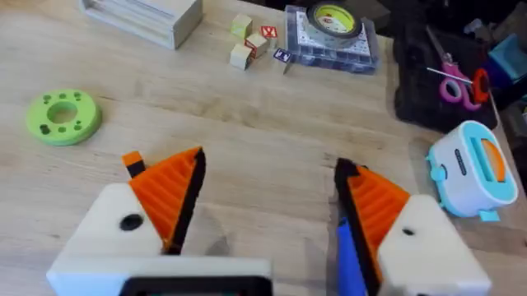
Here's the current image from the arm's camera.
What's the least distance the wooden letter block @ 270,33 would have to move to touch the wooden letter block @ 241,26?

~19 mm.

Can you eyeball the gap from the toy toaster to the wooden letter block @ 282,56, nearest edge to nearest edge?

~280 mm.

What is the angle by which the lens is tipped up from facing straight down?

~30°.

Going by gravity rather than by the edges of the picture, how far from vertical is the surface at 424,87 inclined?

~81°.

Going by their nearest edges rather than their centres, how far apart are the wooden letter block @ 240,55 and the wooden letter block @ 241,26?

~51 mm.

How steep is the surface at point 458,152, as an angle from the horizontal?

~86°.

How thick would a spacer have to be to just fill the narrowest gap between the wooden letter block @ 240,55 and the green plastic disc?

~227 mm.

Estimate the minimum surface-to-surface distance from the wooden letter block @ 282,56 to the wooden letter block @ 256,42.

~24 mm.

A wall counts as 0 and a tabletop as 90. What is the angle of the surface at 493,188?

~89°.

